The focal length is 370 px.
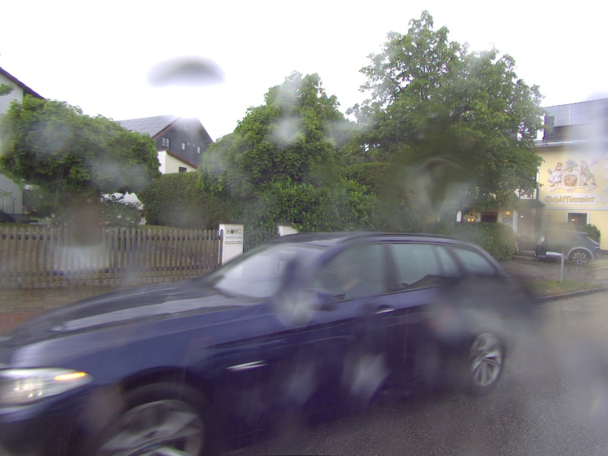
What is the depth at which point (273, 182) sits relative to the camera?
953 cm

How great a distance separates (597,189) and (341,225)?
70.4ft

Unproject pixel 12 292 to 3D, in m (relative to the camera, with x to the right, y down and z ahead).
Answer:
(-5.10, 1.08, 6.51)

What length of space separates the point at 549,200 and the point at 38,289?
27770 millimetres

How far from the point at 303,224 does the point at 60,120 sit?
6852mm

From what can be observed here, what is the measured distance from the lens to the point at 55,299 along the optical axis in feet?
22.4

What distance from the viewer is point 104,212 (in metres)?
10.8

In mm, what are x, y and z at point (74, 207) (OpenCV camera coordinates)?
(-7628, -665, 12430)

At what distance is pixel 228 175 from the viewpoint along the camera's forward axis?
959 cm

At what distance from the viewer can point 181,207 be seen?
20.8 metres

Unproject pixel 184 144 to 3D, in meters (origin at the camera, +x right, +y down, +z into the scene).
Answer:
(-14.02, -9.34, 43.80)

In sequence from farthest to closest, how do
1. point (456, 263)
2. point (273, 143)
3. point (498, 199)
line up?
point (498, 199) → point (273, 143) → point (456, 263)

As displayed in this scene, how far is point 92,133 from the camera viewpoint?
33.1ft

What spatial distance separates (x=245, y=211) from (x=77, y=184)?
16.3 feet

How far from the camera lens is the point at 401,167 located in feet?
38.5

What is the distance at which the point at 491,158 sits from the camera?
44.4ft

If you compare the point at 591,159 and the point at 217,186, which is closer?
the point at 217,186

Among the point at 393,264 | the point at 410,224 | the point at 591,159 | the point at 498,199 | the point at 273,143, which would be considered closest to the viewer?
the point at 393,264

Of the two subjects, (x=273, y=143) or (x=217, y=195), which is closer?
(x=273, y=143)

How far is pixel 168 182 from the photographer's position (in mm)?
21295

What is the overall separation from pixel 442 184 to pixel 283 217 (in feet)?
24.1

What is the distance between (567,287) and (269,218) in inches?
322

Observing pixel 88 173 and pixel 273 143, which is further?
pixel 88 173
